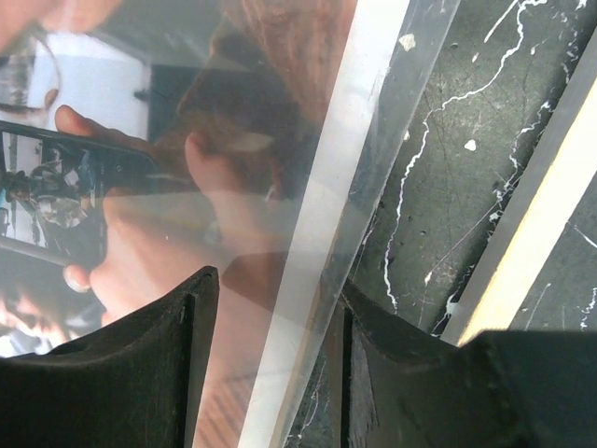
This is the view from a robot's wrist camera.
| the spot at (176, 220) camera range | 19.7 cm |
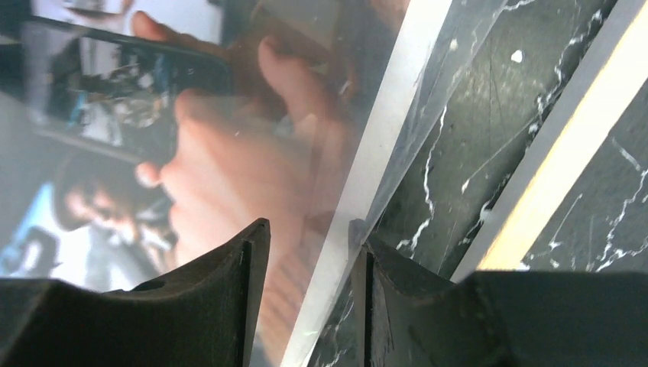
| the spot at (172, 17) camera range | 16.8 cm |
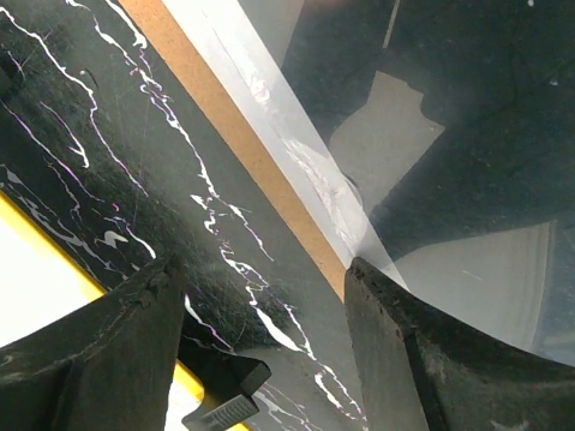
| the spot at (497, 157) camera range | 10.3 cm |
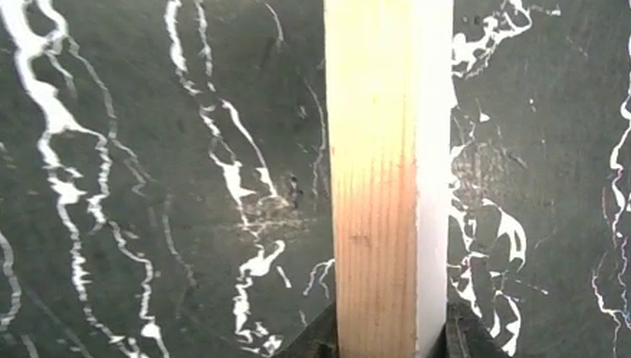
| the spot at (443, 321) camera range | 12.2 cm |
